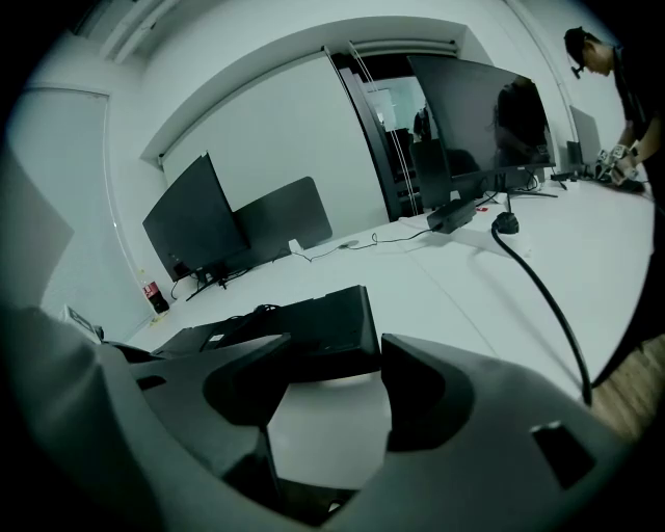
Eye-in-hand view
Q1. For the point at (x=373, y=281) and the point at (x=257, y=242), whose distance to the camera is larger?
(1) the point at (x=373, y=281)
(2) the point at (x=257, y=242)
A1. (2)

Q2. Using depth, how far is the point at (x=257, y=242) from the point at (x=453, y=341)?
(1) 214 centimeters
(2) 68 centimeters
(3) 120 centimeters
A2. (2)

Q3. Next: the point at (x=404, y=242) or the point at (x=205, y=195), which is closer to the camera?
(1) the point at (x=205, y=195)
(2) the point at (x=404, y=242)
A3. (2)

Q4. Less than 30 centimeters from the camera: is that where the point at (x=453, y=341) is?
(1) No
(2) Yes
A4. (2)

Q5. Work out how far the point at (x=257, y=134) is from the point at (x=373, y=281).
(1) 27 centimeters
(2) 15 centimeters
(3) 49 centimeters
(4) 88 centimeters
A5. (4)

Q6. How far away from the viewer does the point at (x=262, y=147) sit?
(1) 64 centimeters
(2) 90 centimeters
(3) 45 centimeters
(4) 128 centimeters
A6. (1)

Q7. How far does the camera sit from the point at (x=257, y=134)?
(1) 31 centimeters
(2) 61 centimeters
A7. (2)

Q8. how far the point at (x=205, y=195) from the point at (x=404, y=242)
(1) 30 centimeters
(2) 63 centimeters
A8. (2)

